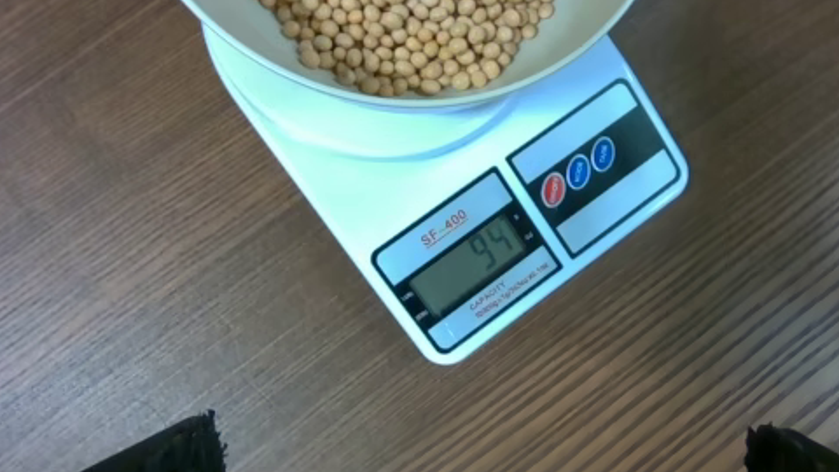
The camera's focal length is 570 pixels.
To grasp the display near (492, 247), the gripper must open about 1.9 centimetres.
